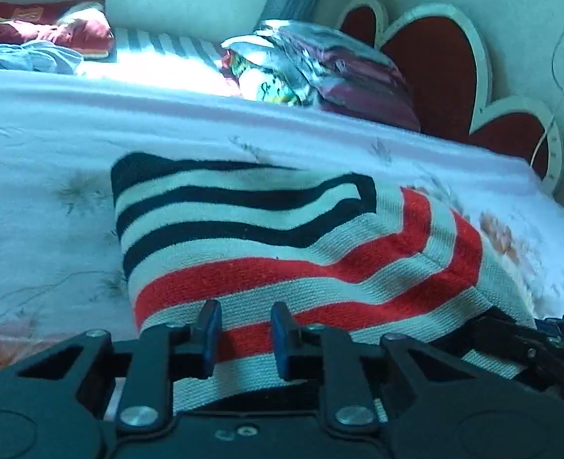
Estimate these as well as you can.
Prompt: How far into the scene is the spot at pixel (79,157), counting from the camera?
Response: 28.4cm

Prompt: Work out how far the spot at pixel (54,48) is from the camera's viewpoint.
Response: 66.9cm

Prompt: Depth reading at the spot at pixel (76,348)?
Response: 8.1cm

